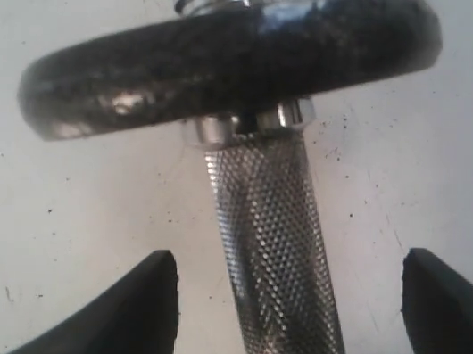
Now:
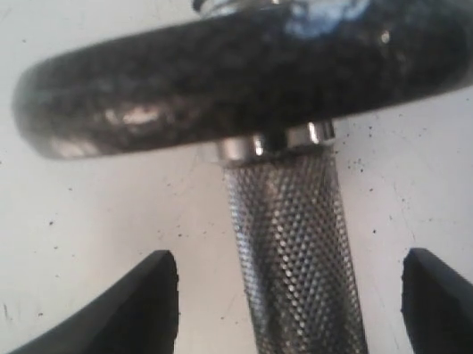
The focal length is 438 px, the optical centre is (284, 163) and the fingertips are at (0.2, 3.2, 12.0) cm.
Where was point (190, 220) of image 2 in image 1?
[179, 207]
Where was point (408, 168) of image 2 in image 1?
[381, 156]
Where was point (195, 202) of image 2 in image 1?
[184, 190]
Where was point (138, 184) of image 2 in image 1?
[131, 173]
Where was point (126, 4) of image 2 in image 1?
[117, 7]
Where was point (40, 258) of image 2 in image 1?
[39, 243]
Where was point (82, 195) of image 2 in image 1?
[79, 184]
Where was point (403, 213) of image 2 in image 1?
[378, 198]
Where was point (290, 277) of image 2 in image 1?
[264, 247]
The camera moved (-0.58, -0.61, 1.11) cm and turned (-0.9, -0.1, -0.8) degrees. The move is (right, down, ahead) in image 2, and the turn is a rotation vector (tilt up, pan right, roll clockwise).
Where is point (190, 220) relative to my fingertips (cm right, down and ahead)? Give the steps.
Match in image 1: (179, 207)
Lens distortion: small
Without the rotation = (179, 207) rotated by (0.9, 0.1, 0.8) degrees = (179, 199)
Disparity in y = 199 - 220 = -21 px
Pixels from centre = 199 - 163 = 36 px
Depth = (focal length * move down - pixels from centre * move ahead) / disparity = (438 * (-0.61) - 36 * 1.11) / (-21) = (-267.18 - 39.96) / (-21) = -307.14 / (-21) = 14.6 cm
Right of the camera = (x - centre x) * depth / focal length = (190 - 284) * 14.6 / 438 = -3.1 cm
Down from the camera = (y - centre y) * depth / focal length = (220 - 163) * 14.6 / 438 = 1.9 cm
From the fingertips = (right, down, depth) - fingertips = (-3.1, 1.9, 14.6) - (0.2, 3.2, 12.0) = (-3.3, -1.3, 2.6) cm
Would the fingertips close on that exact spot? no
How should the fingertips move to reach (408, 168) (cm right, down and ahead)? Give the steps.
Match in image 1: (381, 156)
Lens distortion: small
Without the rotation = (381, 156) rotated by (0.9, 0.1, 0.8) degrees = (382, 150)
Disparity in x = 382 - 408 = -26 px
Pixels from centre = 382 - 284 = 98 px
Depth = (focal length * move right - pixels from centre * move ahead) / disparity = (438 * (-0.58) - 98 * 1.11) / (-26) = (-254.04 - 108.78) / (-26) = -362.82 / (-26) = 14.0 cm
Right of the camera = (x - centre x) * depth / focal length = (408 - 284) * 14.0 / 438 = 4.0 cm
Down from the camera = (y - centre y) * depth / focal length = (168 - 163) * 14.0 / 438 = 0.2 cm
From the fingertips = (right, down, depth) - fingertips = (4.0, 0.2, 14.0) - (0.2, 3.2, 12.0) = (3.8, -3.0, 2.0) cm
Would the fingertips close on that exact spot? no
